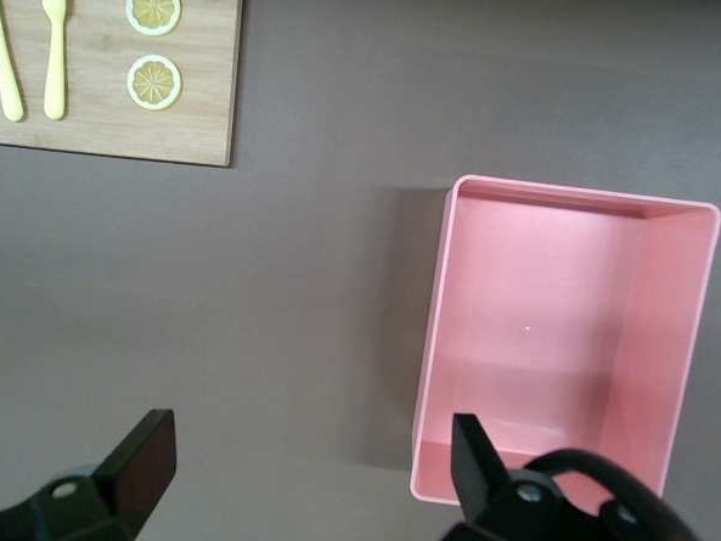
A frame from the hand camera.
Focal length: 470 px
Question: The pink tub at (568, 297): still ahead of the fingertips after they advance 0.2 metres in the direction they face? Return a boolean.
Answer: true

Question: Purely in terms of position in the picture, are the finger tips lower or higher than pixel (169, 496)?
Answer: higher

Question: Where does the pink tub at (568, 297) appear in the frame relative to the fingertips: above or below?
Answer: above

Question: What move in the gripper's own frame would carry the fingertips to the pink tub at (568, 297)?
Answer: right 262 millimetres; down 34 millimetres; forward 360 millimetres

